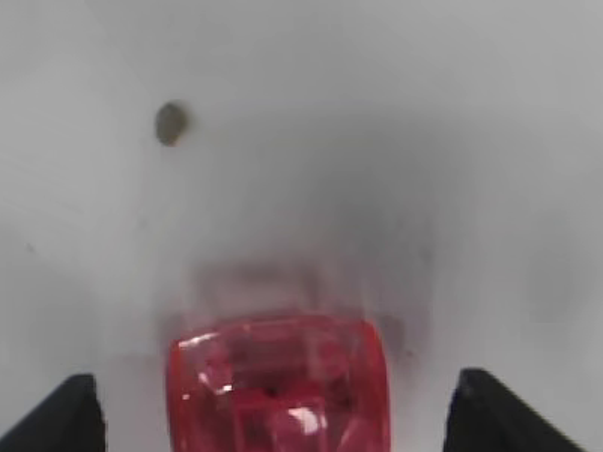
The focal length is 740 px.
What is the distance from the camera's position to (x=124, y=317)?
0.130 m

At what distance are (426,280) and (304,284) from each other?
2.2cm

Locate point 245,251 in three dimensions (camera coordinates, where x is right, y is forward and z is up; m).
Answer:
(-0.010, 0.128, -0.004)

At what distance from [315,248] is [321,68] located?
0.102ft

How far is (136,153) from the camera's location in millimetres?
120

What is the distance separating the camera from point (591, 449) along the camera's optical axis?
0.150 meters

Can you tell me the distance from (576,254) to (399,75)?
0.155ft

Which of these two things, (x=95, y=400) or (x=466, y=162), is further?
(x=466, y=162)

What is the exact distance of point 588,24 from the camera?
12.2 centimetres

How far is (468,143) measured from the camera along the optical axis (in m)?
0.126

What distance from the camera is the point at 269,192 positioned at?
125mm

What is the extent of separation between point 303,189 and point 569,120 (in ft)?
0.152

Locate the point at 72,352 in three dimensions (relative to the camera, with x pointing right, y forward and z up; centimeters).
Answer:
(-4.1, 13.1, -2.3)

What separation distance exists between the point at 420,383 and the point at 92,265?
6.5 cm

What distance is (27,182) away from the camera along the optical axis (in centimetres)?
12.0

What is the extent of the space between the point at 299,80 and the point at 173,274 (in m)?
0.040

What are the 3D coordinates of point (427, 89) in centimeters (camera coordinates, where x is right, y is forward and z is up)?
(2.1, 12.3, 2.2)

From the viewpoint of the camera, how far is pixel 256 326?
12.3cm

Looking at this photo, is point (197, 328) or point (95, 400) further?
point (197, 328)

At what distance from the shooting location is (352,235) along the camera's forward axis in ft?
0.424
